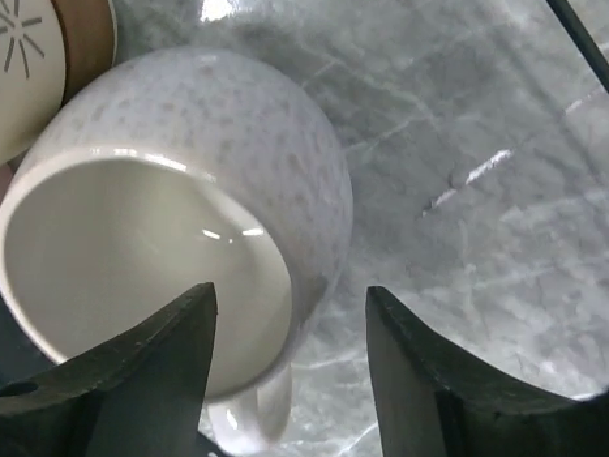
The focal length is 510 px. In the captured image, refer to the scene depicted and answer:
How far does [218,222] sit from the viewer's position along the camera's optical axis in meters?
0.205

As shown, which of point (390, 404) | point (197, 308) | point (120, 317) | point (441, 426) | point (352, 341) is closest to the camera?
point (441, 426)

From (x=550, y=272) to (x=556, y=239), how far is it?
0.016 meters

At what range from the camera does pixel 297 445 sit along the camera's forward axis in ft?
0.912

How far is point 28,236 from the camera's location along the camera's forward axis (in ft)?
0.419

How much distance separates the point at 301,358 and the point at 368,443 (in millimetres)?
68

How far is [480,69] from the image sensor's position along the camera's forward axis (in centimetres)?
17.3

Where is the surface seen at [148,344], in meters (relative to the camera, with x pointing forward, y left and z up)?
(0.097, 0.030, -0.022)

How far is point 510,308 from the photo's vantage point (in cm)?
21.9

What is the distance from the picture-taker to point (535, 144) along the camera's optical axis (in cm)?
18.3

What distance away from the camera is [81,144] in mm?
109

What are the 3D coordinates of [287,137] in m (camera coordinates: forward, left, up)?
(0.126, 0.004, 0.022)

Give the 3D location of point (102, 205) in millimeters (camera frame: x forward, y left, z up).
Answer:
(159, 63, 7)

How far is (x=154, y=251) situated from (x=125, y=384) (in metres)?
0.110

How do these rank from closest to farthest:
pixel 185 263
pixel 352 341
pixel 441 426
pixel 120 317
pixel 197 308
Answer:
1. pixel 441 426
2. pixel 197 308
3. pixel 120 317
4. pixel 185 263
5. pixel 352 341

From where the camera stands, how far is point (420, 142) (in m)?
0.187

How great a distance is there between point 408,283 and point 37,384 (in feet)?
0.538

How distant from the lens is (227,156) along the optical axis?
11.1cm

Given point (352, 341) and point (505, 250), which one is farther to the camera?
point (352, 341)

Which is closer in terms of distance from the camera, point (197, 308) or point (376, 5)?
point (197, 308)

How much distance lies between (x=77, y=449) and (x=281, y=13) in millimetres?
148

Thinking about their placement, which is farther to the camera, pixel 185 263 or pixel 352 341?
pixel 352 341
